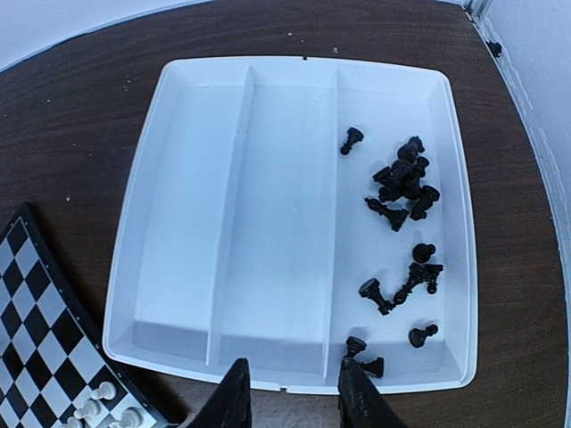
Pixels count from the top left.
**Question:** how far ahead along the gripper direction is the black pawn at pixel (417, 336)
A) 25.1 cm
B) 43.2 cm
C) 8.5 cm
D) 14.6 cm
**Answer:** C

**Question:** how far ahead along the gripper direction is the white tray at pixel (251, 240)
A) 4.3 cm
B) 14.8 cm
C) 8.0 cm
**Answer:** B

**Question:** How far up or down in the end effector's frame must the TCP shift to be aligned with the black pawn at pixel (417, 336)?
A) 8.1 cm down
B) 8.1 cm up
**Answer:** A

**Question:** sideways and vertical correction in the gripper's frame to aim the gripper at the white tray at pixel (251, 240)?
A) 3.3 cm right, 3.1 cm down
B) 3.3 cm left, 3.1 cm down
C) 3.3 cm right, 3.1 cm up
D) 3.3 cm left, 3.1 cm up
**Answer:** B

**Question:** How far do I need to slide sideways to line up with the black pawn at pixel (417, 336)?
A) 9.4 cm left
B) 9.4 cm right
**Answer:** B

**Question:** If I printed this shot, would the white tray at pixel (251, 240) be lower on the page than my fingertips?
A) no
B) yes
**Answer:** A

